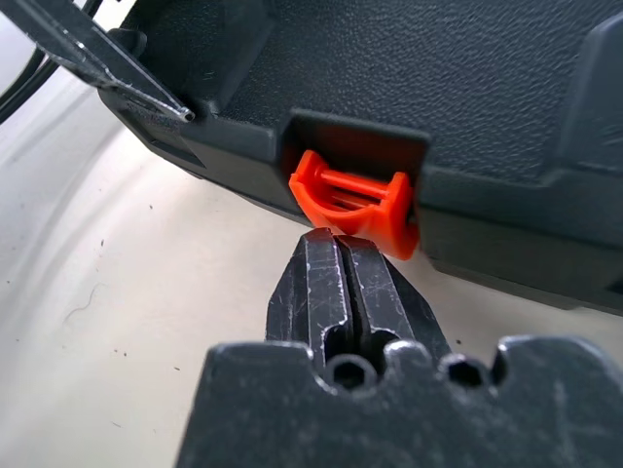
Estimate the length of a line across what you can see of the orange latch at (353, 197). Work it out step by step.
Real size ≈ 3.0 cm
Endpoints: (292, 173), (408, 218)
Size in pixels = √((408 − 292)² + (218 − 173)²) = 124 px
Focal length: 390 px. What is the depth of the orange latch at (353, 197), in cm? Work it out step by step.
Depth = focal length × real size ÷ size in pixels = 390 × 3.0 ÷ 124 = 9.4 cm
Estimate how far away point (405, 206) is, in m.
0.09
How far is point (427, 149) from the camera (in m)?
0.07
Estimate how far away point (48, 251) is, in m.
0.20
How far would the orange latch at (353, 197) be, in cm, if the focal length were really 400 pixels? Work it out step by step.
Depth = focal length × real size ÷ size in pixels = 400 × 3.0 ÷ 124 = 9.7 cm
